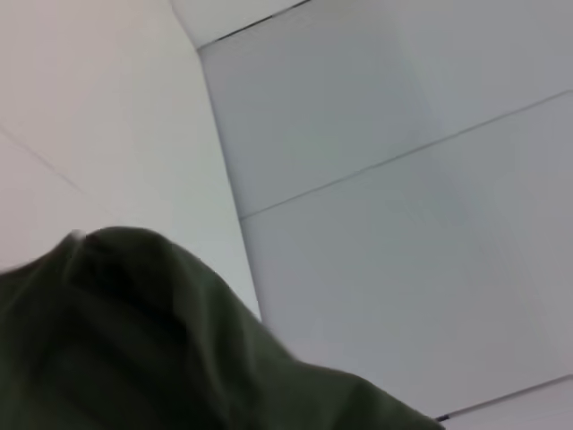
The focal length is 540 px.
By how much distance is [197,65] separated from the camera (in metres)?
1.01

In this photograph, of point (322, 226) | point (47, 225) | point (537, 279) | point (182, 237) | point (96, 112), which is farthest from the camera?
point (322, 226)

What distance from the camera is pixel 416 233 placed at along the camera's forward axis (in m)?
0.80

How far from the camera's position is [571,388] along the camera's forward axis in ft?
2.19

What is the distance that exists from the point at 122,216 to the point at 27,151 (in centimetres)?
11.6

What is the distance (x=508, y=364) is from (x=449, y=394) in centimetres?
8.3

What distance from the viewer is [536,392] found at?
0.67 metres

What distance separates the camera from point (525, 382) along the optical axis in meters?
0.68

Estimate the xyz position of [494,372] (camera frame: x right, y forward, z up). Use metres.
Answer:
(0.271, 0.696, -0.194)

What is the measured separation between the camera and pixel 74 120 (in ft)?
1.45

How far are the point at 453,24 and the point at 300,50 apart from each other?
0.26 meters

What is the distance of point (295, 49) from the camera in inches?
38.96

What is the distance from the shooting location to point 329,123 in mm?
918

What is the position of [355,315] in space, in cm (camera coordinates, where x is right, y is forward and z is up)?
(10.7, 77.6, -13.8)

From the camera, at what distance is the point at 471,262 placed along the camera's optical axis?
29.93 inches

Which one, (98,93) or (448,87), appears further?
(448,87)

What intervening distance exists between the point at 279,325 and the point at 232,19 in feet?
1.87

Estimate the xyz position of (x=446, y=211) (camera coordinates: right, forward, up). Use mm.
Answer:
(243, 800, 10)

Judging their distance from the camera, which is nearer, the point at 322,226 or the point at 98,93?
the point at 98,93

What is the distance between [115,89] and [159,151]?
0.09 metres

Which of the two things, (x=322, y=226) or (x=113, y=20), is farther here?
(x=322, y=226)

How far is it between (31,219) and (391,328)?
0.54 m

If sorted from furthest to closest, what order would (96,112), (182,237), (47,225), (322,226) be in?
(322,226), (182,237), (96,112), (47,225)
